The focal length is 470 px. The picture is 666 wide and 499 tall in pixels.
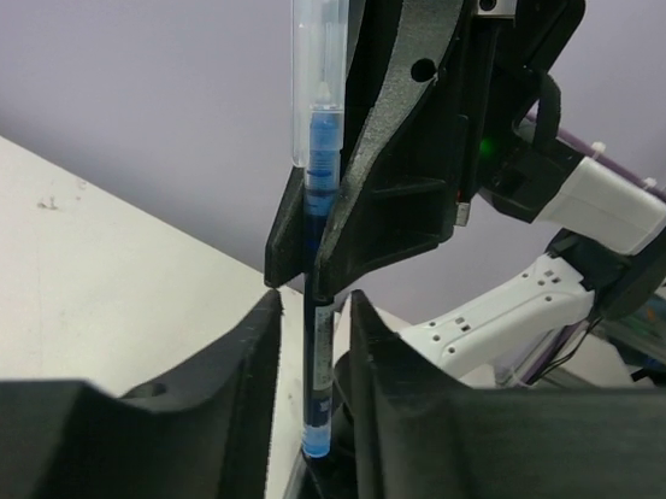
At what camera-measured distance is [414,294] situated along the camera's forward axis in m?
0.763

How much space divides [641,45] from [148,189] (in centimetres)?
72.1

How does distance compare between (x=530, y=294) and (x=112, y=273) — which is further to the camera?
(x=112, y=273)

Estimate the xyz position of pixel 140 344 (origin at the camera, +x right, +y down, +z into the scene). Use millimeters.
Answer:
(-215, 106, 525)

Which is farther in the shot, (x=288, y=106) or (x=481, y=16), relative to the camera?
(x=288, y=106)

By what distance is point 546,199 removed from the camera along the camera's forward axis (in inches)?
11.57

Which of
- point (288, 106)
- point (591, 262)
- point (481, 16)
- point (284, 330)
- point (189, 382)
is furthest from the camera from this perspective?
point (288, 106)

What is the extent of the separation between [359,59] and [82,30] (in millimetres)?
684

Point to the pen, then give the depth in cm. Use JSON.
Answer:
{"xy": [320, 158], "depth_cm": 13.3}

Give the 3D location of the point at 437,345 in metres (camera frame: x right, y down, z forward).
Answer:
(0.098, 0.089, 0.437)

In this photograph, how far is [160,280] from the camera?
2.045 ft

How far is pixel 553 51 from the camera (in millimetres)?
256

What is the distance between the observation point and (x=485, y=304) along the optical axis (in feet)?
1.507

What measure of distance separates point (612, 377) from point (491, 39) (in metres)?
1.011

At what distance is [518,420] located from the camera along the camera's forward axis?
3.3 cm

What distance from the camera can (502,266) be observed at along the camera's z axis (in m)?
0.716

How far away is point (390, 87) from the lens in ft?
0.493

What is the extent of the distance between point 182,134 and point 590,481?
760 millimetres
